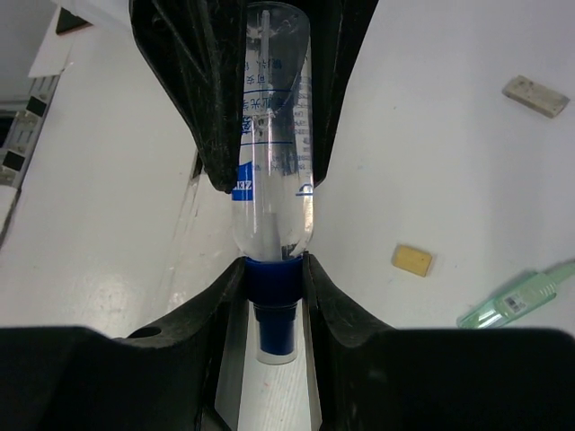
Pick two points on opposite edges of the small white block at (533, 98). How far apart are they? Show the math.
Actual size ≈ 2.5 cm
Opposite edges: (529, 107), (541, 84)
Size in the image = √((541 − 529)² + (107 − 84)²) = 26 px
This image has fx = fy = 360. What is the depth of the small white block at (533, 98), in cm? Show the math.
Depth = focal length × actual size ÷ size in the image = 360 × 2.5 ÷ 26 = 34.6 cm
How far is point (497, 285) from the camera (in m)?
0.325
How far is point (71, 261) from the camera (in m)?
0.548
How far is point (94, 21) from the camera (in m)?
0.355
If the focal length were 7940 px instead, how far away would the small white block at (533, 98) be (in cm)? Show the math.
Depth = focal length × actual size ÷ size in the image = 7940 × 2.5 ÷ 26 = 763.5 cm
